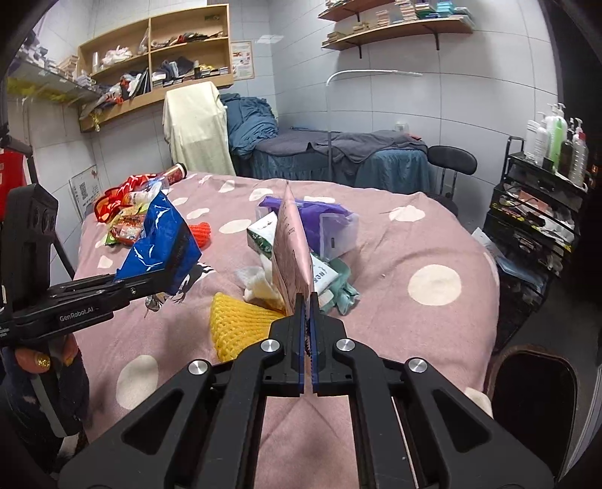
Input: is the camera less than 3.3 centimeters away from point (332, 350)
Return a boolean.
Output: false
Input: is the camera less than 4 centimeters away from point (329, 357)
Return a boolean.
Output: false
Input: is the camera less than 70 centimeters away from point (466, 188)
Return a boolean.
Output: false
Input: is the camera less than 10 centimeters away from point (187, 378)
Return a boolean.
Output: true
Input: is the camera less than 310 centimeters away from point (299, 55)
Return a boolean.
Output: true
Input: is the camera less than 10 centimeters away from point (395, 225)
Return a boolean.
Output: false
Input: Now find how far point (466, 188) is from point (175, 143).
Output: Roughly 193.2 centimeters.
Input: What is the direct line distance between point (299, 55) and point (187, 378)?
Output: They're about 279.8 centimeters apart.
